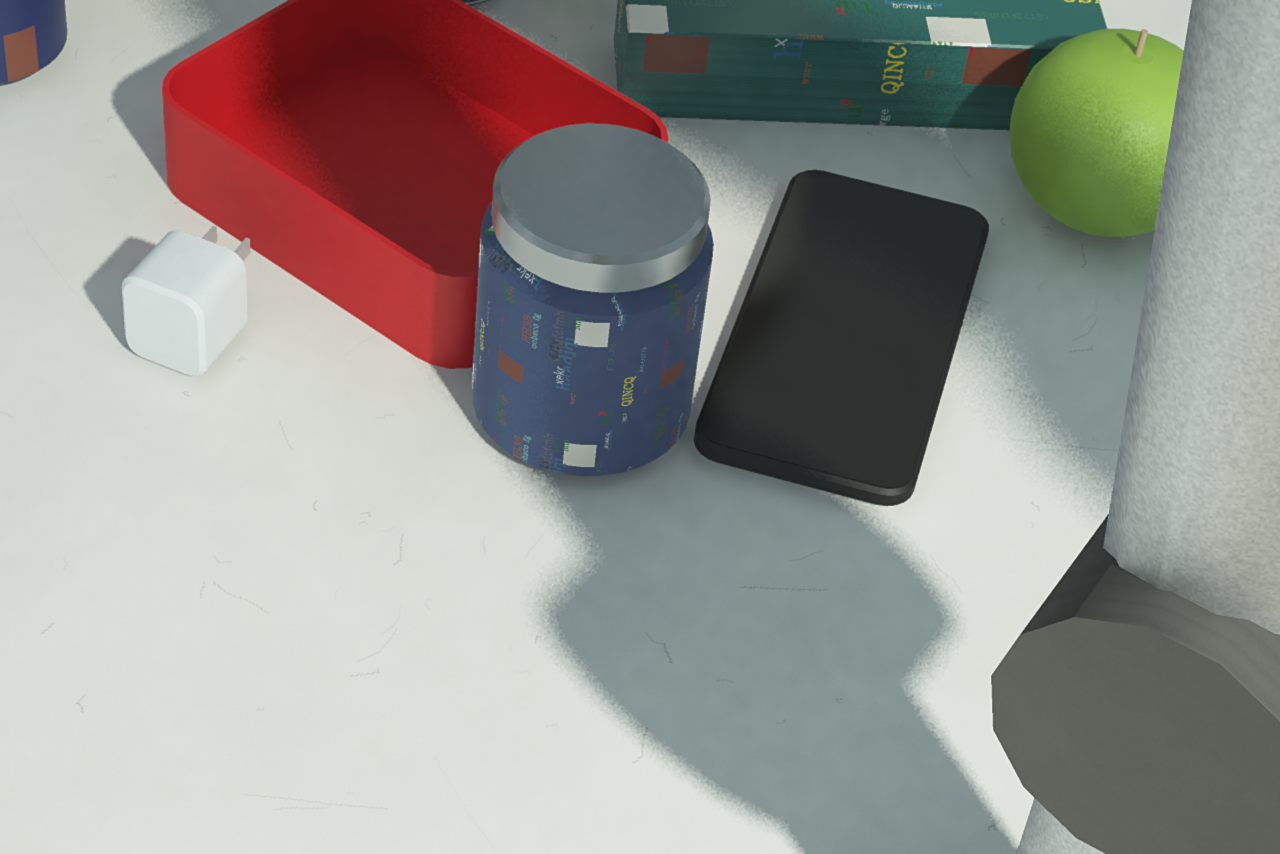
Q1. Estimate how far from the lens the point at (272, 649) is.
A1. 30.3in.

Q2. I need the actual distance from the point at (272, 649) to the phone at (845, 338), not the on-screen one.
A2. 9.1in.

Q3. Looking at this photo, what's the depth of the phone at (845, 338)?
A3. 34.6in.

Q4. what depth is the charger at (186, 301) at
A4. 32.4in.

